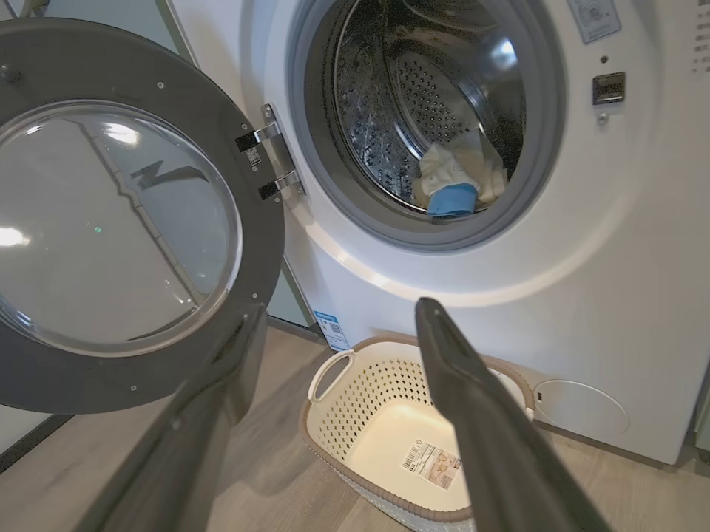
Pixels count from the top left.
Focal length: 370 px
How far from the surface at (99, 227) is the surface at (264, 229), in cm?
20.1
How far from the surface at (622, 216) is the surface at (122, 70), in cm?
50.1
How far from the surface at (433, 80) is the surface at (572, 449), in cm?
63.7
